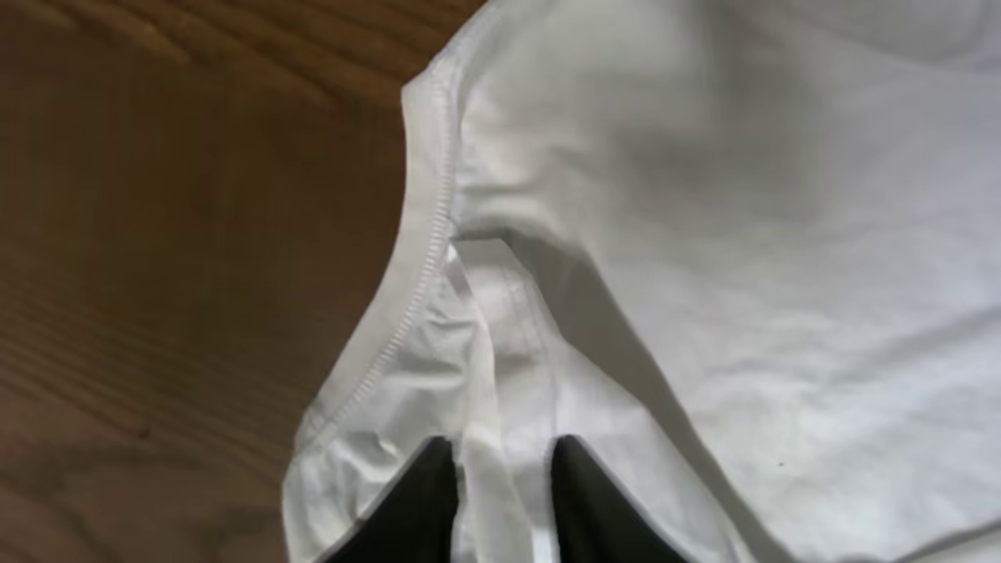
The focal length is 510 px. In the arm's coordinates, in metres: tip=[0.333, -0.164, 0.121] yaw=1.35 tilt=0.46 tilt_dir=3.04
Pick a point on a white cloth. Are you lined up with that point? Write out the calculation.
White cloth: pixel (690, 286)
Going straight down, the gripper lands at: (517, 370)
Error right in the image ≈ 0.074 m
Error up in the image ≈ 0.033 m
Image right, in the arm's axes = (cos(yaw), sin(yaw)) = (cos(1.35), sin(1.35)) = (0.219, 0.976)
Image up, in the arm's axes = (-sin(yaw), cos(yaw)) = (-0.976, 0.219)
Move = error right × image right + error up × image up = 0.074 × (0.219, 0.976) + 0.033 × (-0.976, 0.219) = (-0.016, 0.079) m
Goal = tip + move = (0.333, -0.164) + (-0.016, 0.079) = (0.317, -0.085) m
Length of the move = √((-0.016)² + 0.079²) = 0.081 m
Lined up (within 0.02 m)? 0.081 ≥ 0.02, so no
